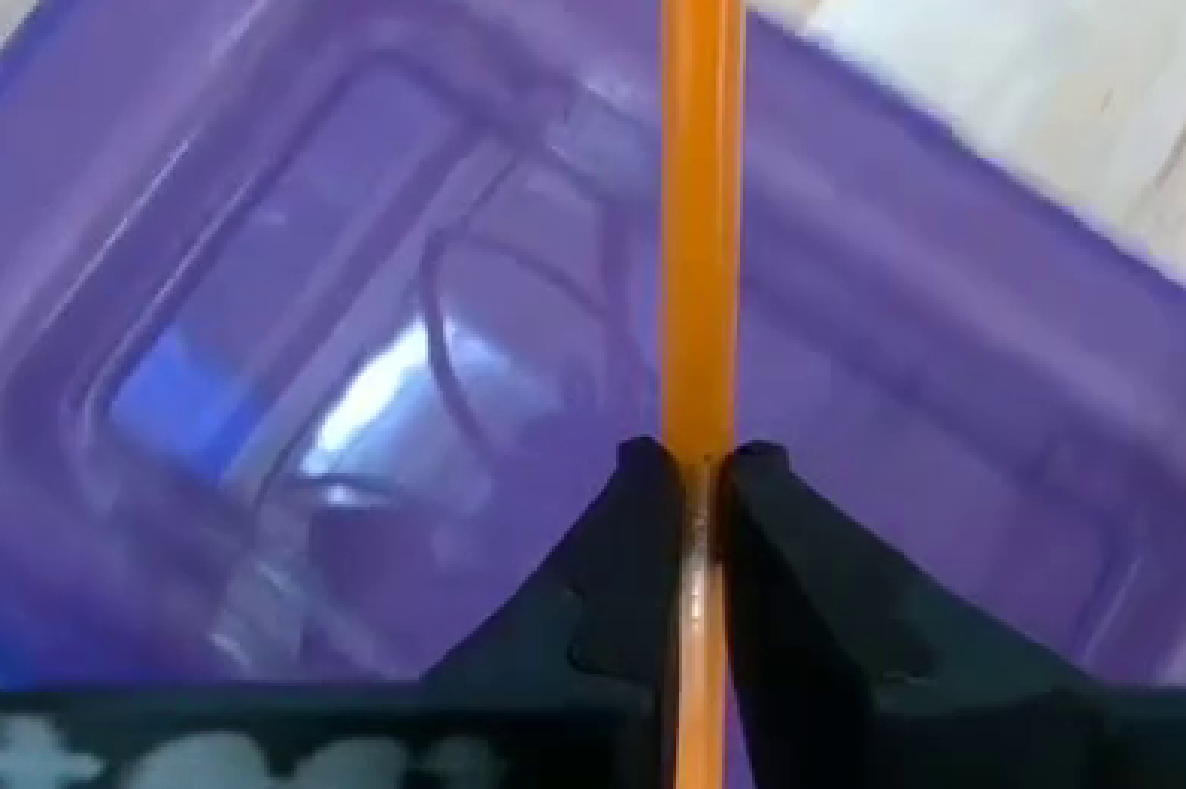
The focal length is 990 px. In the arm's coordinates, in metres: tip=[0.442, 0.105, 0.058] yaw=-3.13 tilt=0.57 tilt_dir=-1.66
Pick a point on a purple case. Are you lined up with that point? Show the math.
Purple case: at (198, 402)
Going straight down, the gripper lands at: (657, 512)
Offset right in the image ≈ -0.079 m
Offset up in the image ≈ 0.019 m
Image right, in the arm's axes = (cos(yaw), sin(yaw)) = (cos(-3.13), sin(-3.13)) = (-1.000, -0.012)
Image up, in the arm's axes = (-sin(yaw), cos(yaw)) = (0.012, -1.000)
Move = offset right × image right + offset up × image up = -0.079 × (-1.000, -0.012) + 0.019 × (0.012, -1.000) = (0.079, -0.018) m
Goal = tip + move = (0.442, 0.105) + (0.079, -0.018) = (0.521, 0.087) m
Distance to move = √(0.079² + (-0.018)²) = 0.081 m
Lined up (within 0.02 m)? 0.081 ≥ 0.02, so no
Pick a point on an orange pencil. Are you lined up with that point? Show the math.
Orange pencil: at (711, 168)
Going straight down, the gripper lands at: (657, 512)
Offset right in the image ≈ -0.003 m
Offset up in the image ≈ 0.029 m
Image right, in the arm's axes = (cos(yaw), sin(yaw)) = (cos(-3.13), sin(-3.13)) = (-1.000, -0.012)
Image up, in the arm's axes = (-sin(yaw), cos(yaw)) = (0.012, -1.000)
Move = offset right × image right + offset up × image up = -0.003 × (-1.000, -0.012) + 0.029 × (0.012, -1.000) = (0.003, -0.029) m
Goal = tip + move = (0.442, 0.105) + (0.003, -0.029) = (0.445, 0.076) m
Distance to move = √(0.003² + (-0.029)²) = 0.029 m
Lined up (within 0.02 m)? 0.029 ≥ 0.02, so no
